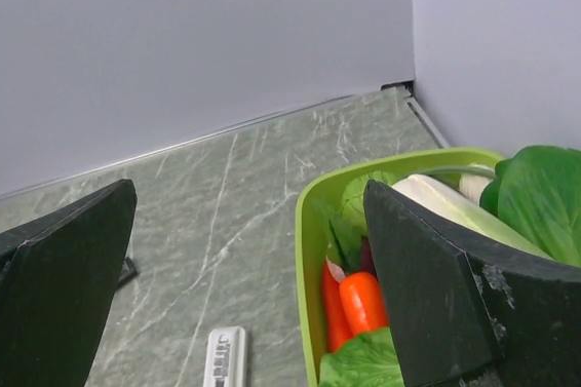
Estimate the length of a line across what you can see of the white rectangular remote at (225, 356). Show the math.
Actual size ≈ 4.8 cm
Edges: (207, 356), (246, 358)
Size in the image = √((246 − 207)² + (358 − 356)²) = 39 px
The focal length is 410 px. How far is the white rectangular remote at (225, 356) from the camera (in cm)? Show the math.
Distance = focal length × actual size / size in the image = 410 × 4.8 / 39 = 50.5 cm
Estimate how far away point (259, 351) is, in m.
0.486
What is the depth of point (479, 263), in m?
0.074
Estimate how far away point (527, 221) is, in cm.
37.4
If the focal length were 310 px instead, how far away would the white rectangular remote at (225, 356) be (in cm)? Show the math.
Distance = focal length × actual size / size in the image = 310 × 4.8 / 39 = 38.2 cm
